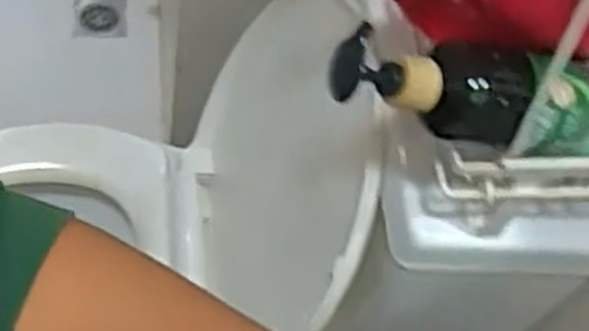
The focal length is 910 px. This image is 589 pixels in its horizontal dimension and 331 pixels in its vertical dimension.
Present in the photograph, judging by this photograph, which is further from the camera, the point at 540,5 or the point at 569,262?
the point at 569,262

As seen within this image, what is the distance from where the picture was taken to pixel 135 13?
1776 millimetres

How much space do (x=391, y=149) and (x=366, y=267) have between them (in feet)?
0.318

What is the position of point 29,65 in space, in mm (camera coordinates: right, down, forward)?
(-540, -205, 1802)

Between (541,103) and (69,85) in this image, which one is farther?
(69,85)

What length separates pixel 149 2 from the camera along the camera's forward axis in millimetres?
1763

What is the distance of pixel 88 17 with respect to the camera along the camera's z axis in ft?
5.810

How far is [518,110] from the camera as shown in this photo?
1.792 ft

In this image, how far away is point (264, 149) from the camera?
1.000 m

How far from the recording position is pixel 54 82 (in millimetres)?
1795

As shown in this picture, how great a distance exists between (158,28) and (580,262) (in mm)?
1196

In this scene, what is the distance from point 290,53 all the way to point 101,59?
38.09 inches

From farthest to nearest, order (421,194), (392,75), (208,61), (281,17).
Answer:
(208,61) > (281,17) > (421,194) > (392,75)

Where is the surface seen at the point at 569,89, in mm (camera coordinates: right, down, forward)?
(152, -44, 544)

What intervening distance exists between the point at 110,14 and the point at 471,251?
4.085 feet

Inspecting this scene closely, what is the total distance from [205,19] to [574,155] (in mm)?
1217

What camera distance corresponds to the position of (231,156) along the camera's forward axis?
1.041 m

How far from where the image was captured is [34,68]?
180.7 centimetres

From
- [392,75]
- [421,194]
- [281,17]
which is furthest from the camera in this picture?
[281,17]

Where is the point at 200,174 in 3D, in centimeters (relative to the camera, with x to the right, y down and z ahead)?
(-11.2, 1.0, 108.1)

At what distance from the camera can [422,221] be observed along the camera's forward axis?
2.231 ft

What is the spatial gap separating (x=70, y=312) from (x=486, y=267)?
0.460 metres
